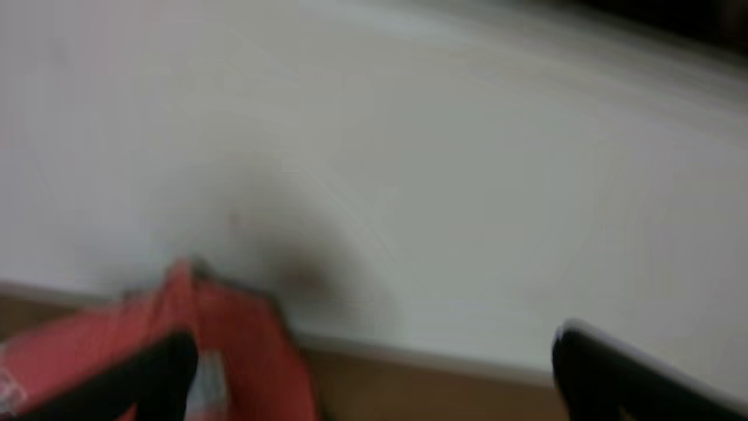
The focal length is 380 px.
Looking down from my wrist, is the red fabric seen at x=53, y=357 off to my left? yes
Where is the red fabric seen at x=53, y=357 vertically relative to where my hand is pointing, in the wrist camera image? No need to be exact. Write numbers in words. down: nine centimetres
how much further forward from the jaw tips to the red fabric seen at x=53, y=357
No need to be exact. Write numbers in words. eight centimetres
